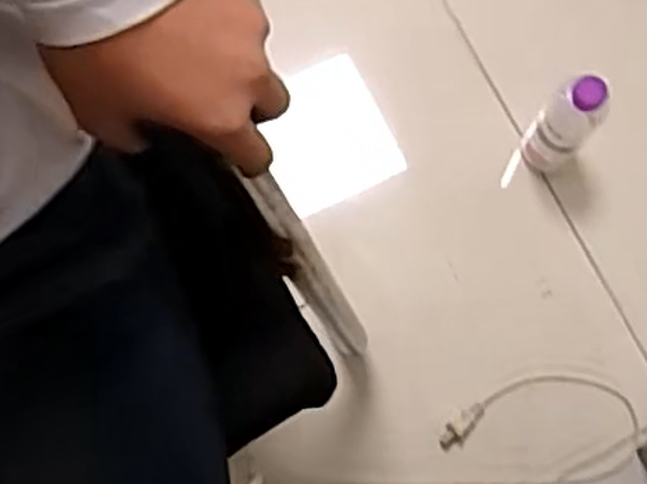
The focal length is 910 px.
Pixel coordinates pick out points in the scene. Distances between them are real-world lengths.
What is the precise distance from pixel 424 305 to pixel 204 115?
2.103 ft

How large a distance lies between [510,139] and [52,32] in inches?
29.32

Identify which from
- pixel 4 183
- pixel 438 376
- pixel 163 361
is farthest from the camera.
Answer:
pixel 438 376

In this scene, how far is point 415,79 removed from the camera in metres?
1.01

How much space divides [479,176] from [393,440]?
0.30 metres

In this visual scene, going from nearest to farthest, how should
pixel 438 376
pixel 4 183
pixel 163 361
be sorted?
pixel 4 183
pixel 163 361
pixel 438 376

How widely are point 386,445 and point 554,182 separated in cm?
33.3

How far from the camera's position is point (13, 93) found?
15.41 inches

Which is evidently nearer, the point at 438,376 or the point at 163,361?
the point at 163,361

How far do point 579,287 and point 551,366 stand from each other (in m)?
0.09

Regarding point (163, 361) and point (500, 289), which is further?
point (500, 289)

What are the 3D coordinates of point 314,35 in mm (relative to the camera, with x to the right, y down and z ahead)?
(-8, -229, 1005)

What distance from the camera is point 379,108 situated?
100.4cm

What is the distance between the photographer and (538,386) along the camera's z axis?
36.12 inches

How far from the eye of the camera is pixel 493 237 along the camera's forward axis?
979 millimetres

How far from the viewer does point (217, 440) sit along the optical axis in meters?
0.44

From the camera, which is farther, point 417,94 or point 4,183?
point 417,94

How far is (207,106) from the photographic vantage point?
351 millimetres

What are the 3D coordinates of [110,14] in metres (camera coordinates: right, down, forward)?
(-0.073, -0.080, 0.324)

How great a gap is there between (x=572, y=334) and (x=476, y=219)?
16.0 centimetres

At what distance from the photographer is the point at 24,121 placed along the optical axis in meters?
0.40

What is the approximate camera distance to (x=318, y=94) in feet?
3.27

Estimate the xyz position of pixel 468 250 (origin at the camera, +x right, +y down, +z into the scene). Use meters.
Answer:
(0.158, 0.009, 0.977)
